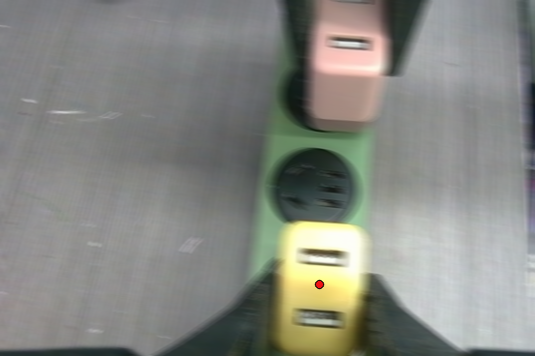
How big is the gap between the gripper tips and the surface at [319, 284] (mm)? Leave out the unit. 27
